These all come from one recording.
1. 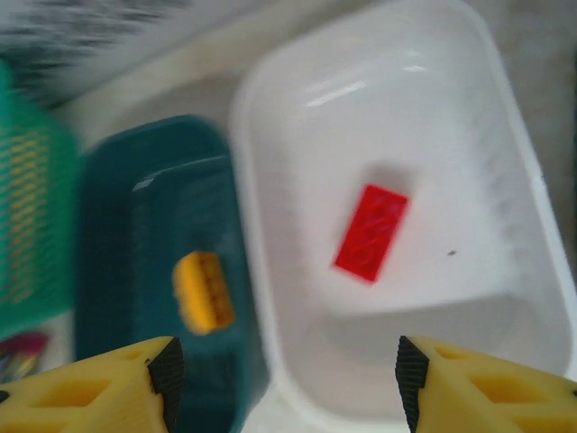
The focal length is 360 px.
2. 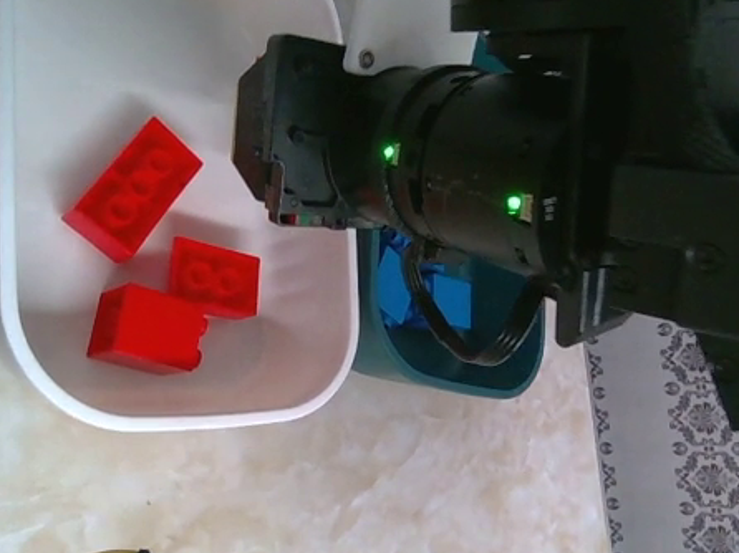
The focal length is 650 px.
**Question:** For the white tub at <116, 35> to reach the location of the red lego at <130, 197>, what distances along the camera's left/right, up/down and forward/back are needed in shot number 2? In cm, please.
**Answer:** 1.7 cm right, then 8.7 cm down, then 2.5 cm back

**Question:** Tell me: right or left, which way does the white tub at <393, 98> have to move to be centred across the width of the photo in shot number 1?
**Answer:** Left

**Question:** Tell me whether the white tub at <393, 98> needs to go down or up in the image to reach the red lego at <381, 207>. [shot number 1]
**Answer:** Down

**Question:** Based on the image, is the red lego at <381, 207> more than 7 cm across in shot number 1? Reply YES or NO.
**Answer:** NO

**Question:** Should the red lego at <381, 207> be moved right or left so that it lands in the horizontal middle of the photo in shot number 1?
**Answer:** Left

